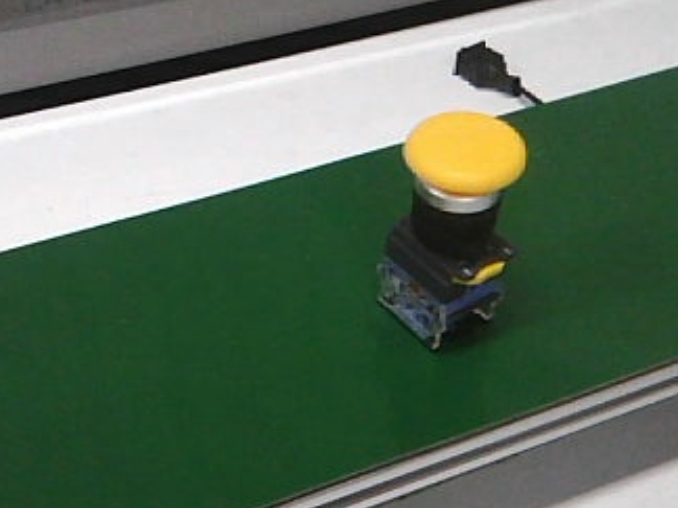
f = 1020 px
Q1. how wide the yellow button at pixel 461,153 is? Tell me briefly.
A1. Something like 1.4 inches.

